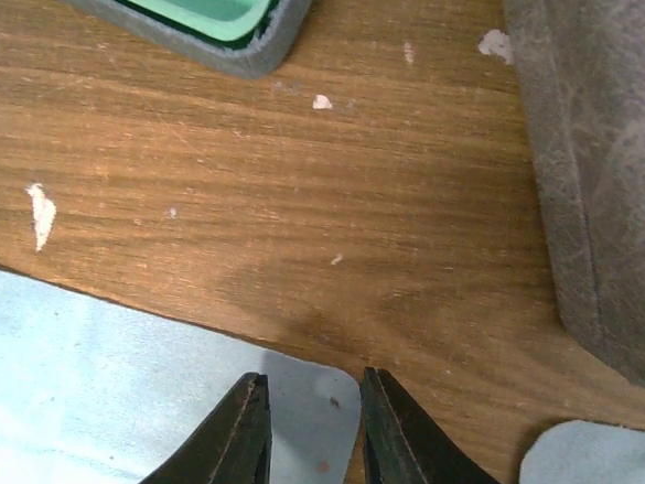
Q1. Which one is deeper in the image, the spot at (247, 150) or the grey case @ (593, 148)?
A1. Probably the spot at (247, 150).

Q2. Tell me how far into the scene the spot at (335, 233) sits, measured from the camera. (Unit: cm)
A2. It's roughly 9.5 centimeters from the lens.

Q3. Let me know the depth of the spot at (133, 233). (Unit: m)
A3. About 0.099 meters.

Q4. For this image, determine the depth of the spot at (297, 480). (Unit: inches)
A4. Somewhere near 3.9 inches.

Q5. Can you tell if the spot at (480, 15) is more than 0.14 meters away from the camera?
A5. No

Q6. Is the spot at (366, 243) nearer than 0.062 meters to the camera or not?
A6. No

